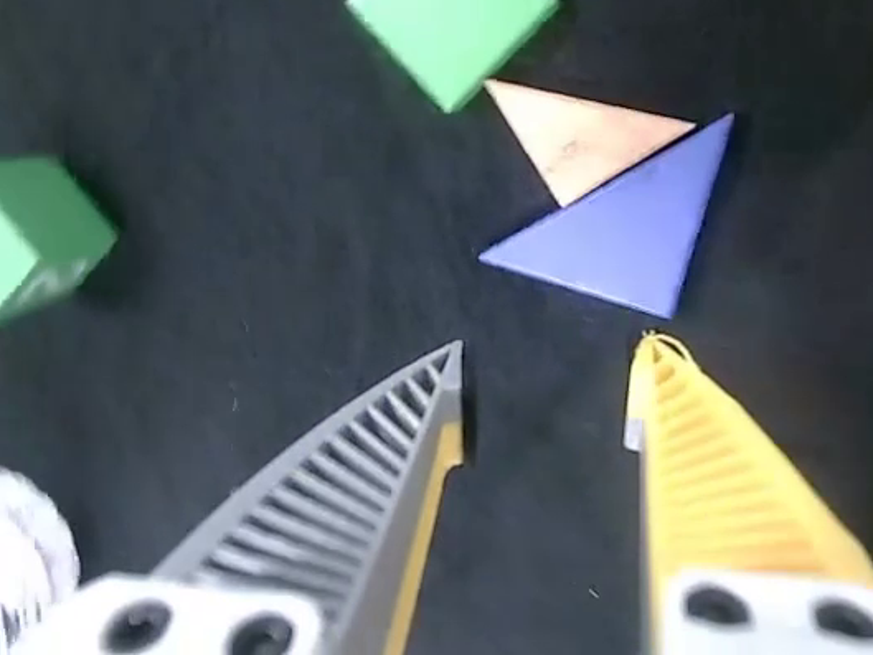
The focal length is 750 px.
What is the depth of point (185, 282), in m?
0.204
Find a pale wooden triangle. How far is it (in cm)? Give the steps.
Position in the image: (576, 137)
Opposite edges: (569, 202), (591, 101)
Apparent size = sqrt((591 - 569)^2 + (202 - 101)^2) = 103 px
Real size: about 2.3 cm
Distance from the camera = focal length * real size / apparent size = 750 * 2.3 / 103 = 16.7 cm
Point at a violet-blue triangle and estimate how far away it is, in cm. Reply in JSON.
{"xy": [631, 231], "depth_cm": 16.8}
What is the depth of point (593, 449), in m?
0.187
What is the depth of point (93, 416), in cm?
22.3
